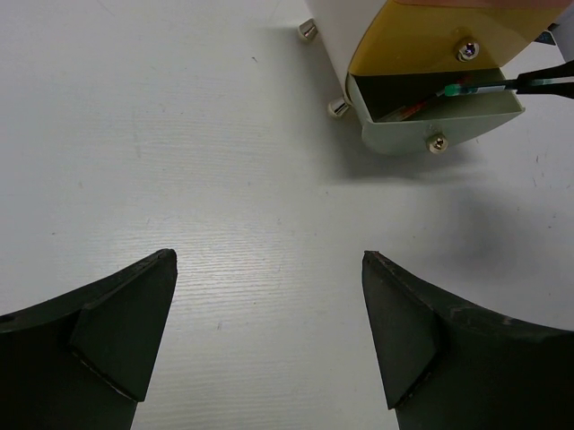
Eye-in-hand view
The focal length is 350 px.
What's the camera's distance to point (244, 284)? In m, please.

Roughly 0.345 meters.

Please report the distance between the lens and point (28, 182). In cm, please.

Roughly 32.7 centimeters.

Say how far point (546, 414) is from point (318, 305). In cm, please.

31.2 centimeters or so.

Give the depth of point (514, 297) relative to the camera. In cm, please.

About 42.0 centimeters from the camera.

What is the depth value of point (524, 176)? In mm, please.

Approximately 499 millimeters.

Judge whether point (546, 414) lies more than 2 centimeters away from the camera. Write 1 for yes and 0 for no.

1

